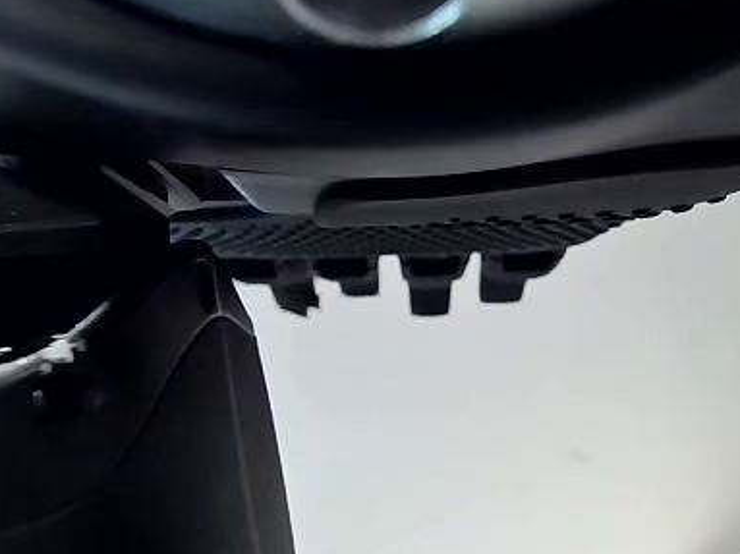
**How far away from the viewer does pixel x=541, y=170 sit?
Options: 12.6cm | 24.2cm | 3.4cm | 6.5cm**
6.5cm

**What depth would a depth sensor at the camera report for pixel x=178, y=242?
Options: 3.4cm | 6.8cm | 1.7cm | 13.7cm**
6.8cm

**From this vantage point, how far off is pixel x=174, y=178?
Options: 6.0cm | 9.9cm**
6.0cm

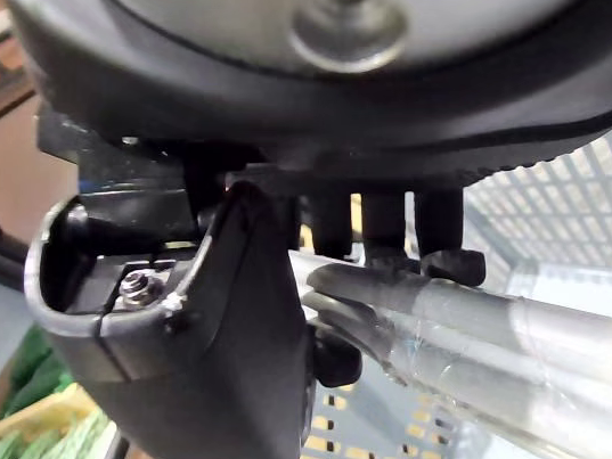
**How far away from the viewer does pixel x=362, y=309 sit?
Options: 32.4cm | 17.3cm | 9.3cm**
9.3cm

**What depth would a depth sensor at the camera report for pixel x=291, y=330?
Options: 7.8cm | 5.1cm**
7.8cm

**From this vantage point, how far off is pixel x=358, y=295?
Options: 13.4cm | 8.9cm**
8.9cm

